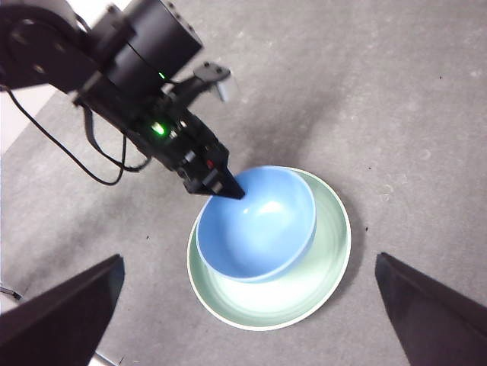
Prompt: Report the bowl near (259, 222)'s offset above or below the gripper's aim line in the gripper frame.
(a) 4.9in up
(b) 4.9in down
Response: (b)

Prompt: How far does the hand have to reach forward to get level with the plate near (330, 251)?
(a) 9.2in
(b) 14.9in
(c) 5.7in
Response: (a)

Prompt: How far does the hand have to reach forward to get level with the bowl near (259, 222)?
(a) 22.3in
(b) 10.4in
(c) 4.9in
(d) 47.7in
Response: (b)

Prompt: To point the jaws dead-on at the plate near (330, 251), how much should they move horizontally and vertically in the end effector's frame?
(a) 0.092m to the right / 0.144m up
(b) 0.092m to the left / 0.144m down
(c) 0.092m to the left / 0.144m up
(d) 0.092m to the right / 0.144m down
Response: (d)

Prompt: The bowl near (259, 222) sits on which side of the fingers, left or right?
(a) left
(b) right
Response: (b)

